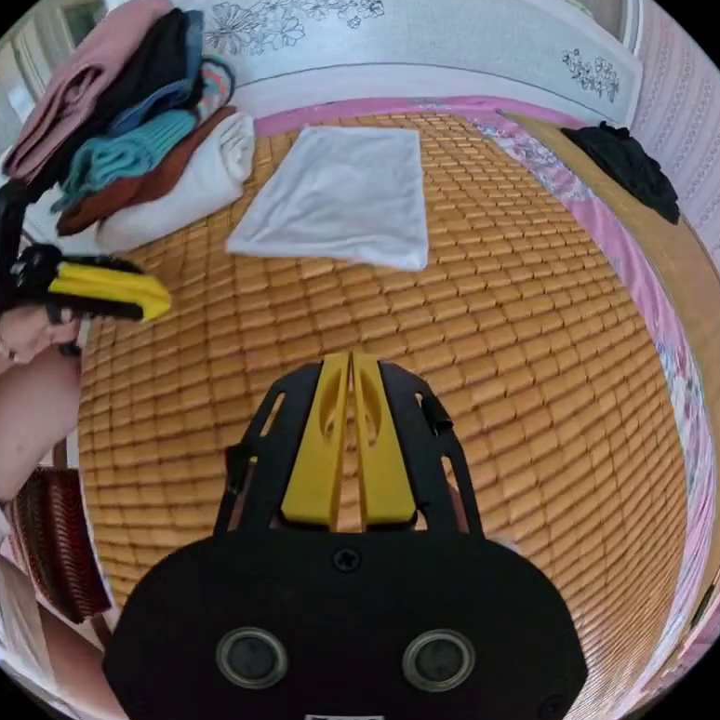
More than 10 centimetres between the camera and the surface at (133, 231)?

Yes

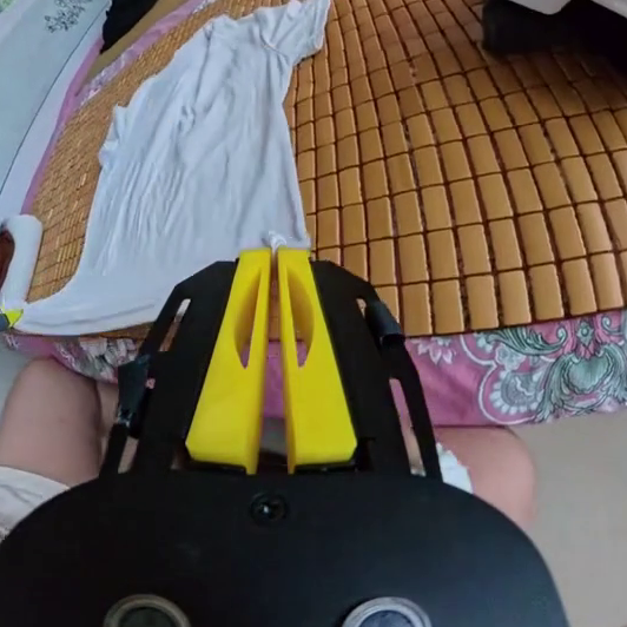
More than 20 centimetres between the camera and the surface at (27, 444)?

Yes

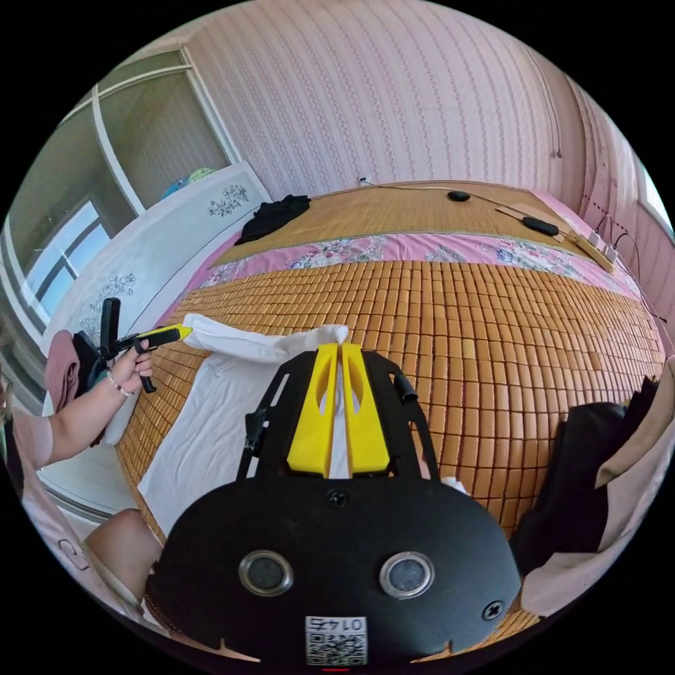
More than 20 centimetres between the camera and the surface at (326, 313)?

Yes

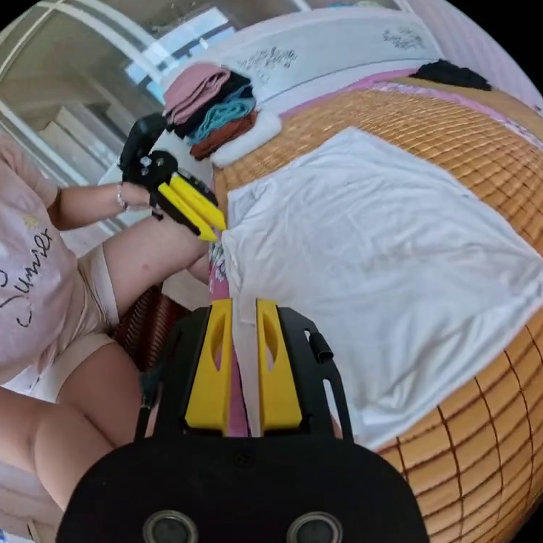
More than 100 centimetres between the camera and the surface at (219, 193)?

No

